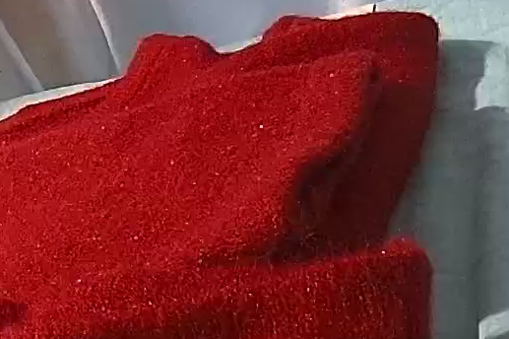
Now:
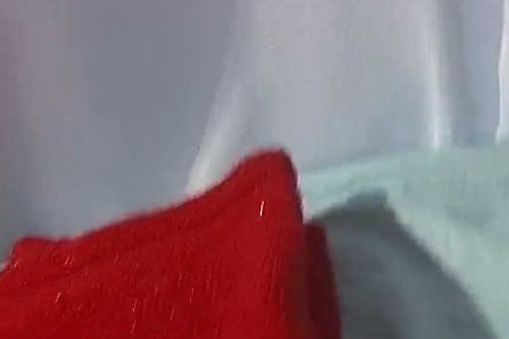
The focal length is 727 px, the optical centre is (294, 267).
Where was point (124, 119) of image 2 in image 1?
out of view
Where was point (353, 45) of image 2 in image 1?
out of view
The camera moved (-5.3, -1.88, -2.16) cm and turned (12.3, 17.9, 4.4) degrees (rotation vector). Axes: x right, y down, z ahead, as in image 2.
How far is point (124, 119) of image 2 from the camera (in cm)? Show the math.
In image 1: out of view, so can't triangulate
Depth ≈ 41.5 cm
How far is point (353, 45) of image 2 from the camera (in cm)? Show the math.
In image 1: out of view, so can't triangulate
Depth ≈ 40.4 cm
